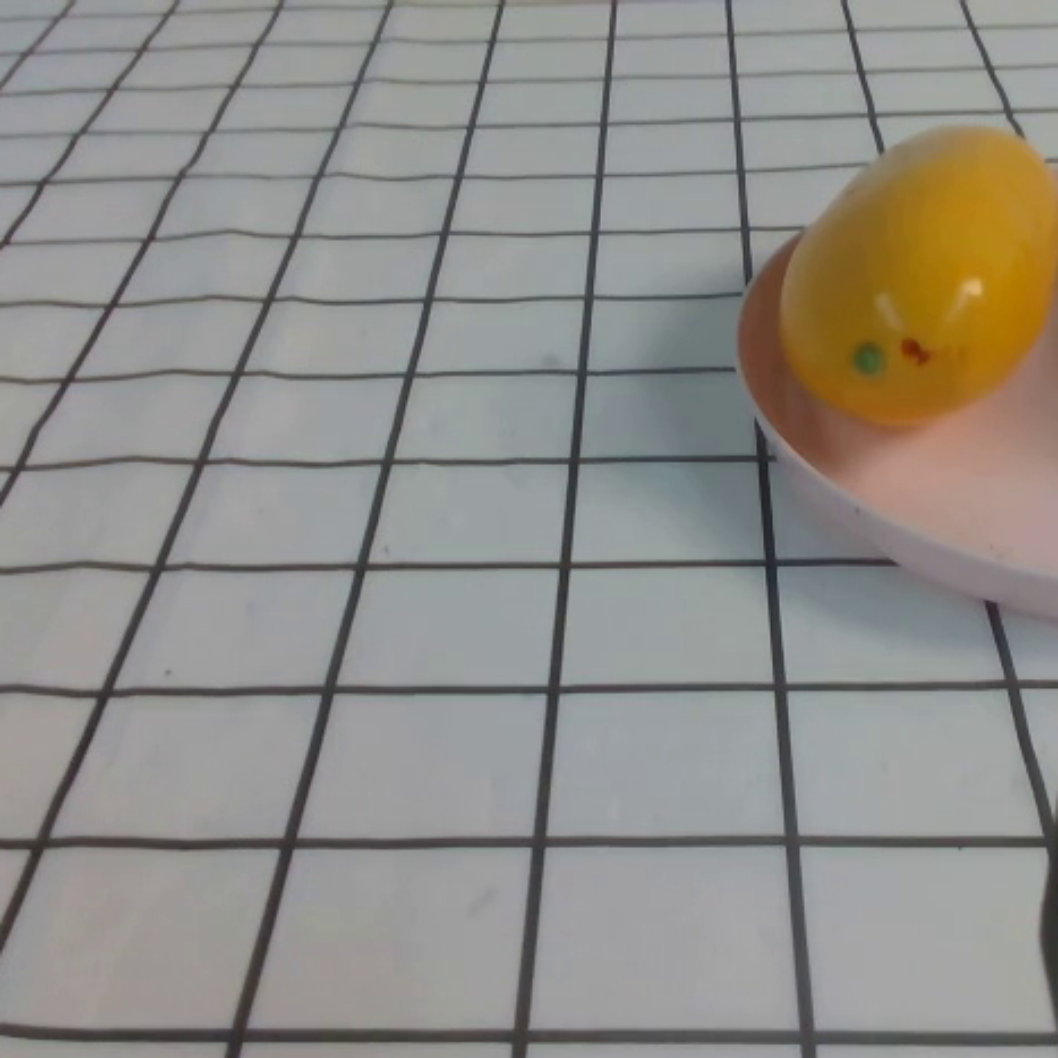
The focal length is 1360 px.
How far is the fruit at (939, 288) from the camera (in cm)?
32.8
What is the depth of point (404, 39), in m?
0.56
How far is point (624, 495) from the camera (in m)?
0.34
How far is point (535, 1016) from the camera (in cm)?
23.6
